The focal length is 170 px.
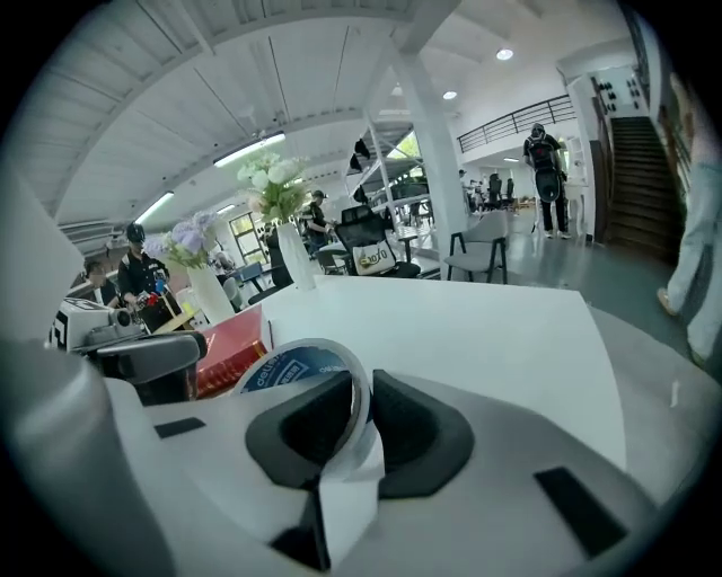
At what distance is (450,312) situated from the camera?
0.809ft

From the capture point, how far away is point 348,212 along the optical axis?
1.70 meters

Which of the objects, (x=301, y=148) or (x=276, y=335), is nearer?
(x=276, y=335)

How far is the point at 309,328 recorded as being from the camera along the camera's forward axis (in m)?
0.31

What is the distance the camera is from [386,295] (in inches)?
14.03

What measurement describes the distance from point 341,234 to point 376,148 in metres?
0.92

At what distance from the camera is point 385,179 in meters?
1.47

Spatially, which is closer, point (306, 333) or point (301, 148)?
point (306, 333)

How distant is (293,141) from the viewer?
257.6 centimetres

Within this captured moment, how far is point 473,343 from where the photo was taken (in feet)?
0.58

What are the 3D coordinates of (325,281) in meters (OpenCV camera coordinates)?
(-0.124, -0.020, 0.568)

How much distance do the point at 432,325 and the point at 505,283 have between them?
1.36m

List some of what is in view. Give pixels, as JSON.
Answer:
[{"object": "blue printed core", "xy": [281, 367]}]

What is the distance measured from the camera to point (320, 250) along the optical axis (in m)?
2.38

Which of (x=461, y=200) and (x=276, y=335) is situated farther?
(x=461, y=200)

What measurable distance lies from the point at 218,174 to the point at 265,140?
164.6 centimetres

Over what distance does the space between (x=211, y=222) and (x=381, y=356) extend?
0.45m

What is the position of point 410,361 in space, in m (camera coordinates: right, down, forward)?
(0.055, 0.085, 0.184)
